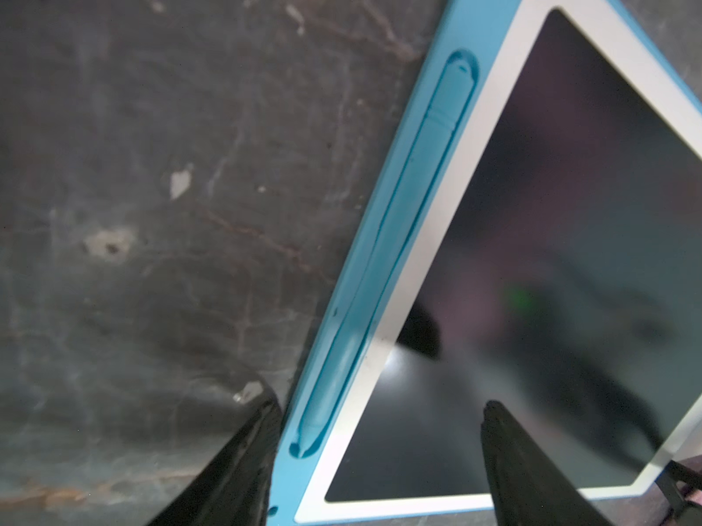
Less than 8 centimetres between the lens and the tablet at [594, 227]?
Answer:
No
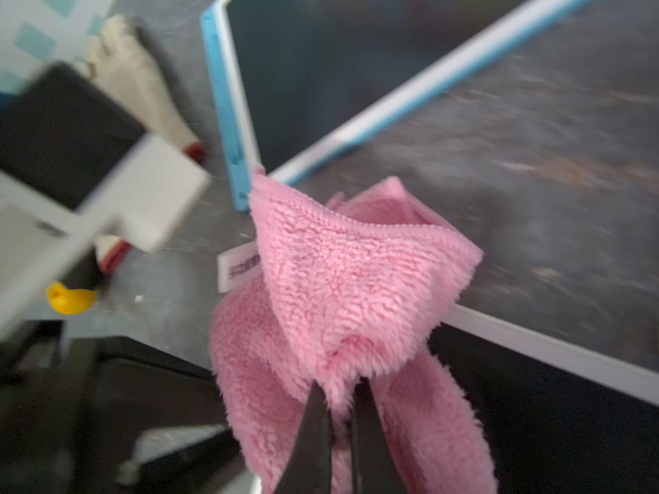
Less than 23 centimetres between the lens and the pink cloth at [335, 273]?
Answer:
Yes
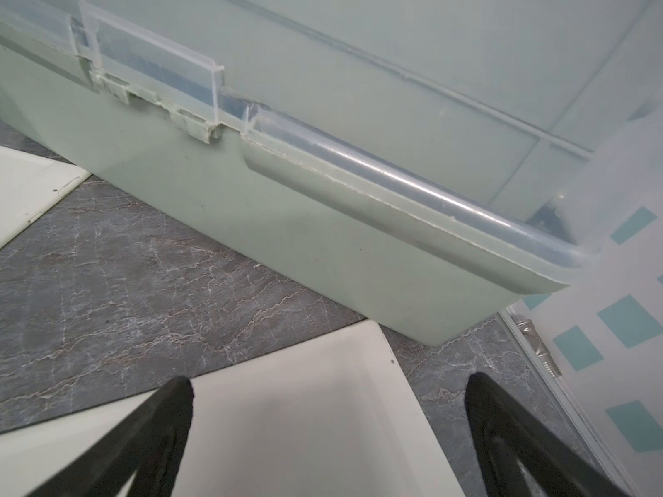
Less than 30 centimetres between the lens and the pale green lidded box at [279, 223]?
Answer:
Yes
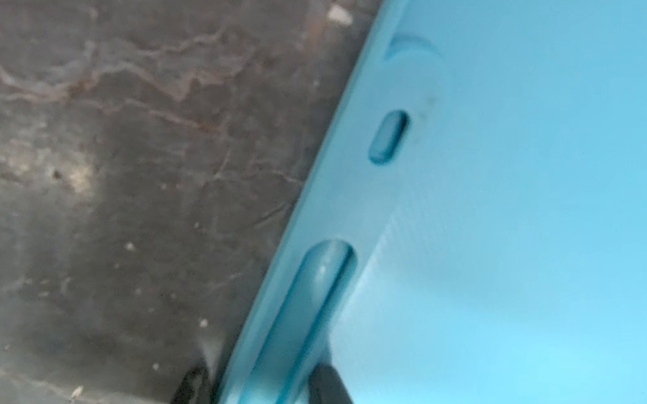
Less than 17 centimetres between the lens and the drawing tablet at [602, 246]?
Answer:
Yes
